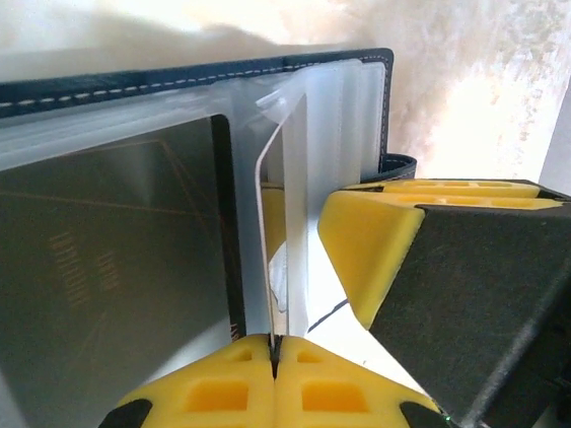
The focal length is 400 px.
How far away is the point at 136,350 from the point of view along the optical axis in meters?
0.09

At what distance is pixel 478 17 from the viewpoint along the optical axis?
8.22 inches

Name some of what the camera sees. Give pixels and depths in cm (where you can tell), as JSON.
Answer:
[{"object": "clear sleeve", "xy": [281, 220]}, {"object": "black card", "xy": [87, 271], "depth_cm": 7.4}]

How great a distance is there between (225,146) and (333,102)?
0.146 feet

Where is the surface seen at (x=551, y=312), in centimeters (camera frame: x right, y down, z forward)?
(5.8, 2.2, 8.9)

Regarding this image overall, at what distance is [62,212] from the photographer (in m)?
0.07

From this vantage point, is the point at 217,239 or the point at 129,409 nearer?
the point at 129,409

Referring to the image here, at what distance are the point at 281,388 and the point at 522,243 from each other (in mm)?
61

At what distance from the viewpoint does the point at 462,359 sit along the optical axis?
9.7 centimetres

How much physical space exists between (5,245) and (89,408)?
4.1 cm

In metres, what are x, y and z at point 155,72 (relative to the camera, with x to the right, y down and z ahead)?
(-0.027, -0.029, 0.082)

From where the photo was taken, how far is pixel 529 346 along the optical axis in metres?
0.09

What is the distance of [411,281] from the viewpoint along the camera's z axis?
0.10m

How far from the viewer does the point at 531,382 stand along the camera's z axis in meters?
0.10

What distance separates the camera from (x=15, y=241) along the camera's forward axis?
64mm

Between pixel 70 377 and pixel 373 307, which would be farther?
pixel 373 307

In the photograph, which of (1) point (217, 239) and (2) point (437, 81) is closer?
(1) point (217, 239)

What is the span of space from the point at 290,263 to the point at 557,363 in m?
0.07
